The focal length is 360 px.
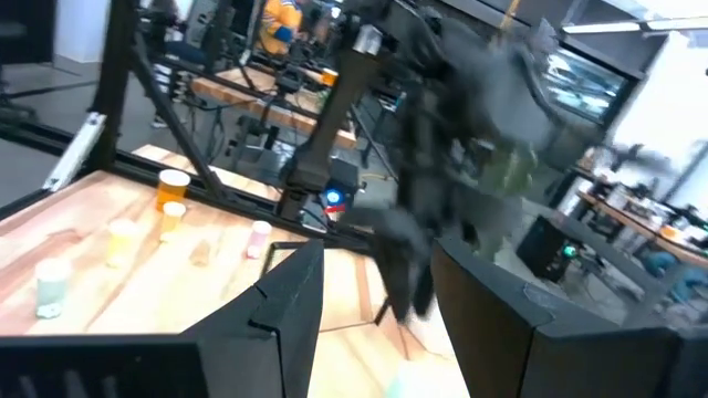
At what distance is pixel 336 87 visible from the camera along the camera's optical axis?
0.579 m

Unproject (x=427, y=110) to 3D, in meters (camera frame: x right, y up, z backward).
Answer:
(0.064, 0.072, -0.303)

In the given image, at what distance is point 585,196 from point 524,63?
3.901 meters

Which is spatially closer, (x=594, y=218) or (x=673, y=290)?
(x=673, y=290)

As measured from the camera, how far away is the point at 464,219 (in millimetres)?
296

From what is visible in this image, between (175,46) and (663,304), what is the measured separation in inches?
157.12

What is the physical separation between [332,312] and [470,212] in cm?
33.3

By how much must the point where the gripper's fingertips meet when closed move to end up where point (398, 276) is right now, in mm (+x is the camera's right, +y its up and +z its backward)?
(29, -51, -193)

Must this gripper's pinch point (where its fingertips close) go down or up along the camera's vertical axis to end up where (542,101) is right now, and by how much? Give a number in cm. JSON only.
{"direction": "up", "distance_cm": 8.4}

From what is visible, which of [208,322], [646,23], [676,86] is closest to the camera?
[208,322]

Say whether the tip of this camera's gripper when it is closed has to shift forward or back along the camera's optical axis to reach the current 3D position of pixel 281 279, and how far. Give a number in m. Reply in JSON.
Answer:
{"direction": "back", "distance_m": 0.032}

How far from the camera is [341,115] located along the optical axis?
606 millimetres

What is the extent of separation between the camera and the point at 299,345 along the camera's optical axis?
0.232 ft

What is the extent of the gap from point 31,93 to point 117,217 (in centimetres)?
302.0

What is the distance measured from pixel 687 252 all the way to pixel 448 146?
10.703 feet

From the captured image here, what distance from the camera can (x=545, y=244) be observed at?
3287mm

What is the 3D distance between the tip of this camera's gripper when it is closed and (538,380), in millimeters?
56

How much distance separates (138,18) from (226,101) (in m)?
1.061

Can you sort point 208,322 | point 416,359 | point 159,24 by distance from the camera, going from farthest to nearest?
point 159,24 → point 416,359 → point 208,322

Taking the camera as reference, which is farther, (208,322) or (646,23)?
(646,23)

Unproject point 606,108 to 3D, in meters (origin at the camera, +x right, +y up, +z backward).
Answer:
(3.410, 1.145, -4.730)

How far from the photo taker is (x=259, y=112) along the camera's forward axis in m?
1.625

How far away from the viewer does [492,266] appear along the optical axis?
3.38 inches

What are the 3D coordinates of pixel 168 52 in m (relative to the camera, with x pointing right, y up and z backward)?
(-0.860, 0.669, -1.671)

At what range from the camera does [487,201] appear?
28.1cm

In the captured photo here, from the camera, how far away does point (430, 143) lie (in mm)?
304

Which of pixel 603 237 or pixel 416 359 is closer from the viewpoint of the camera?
pixel 416 359
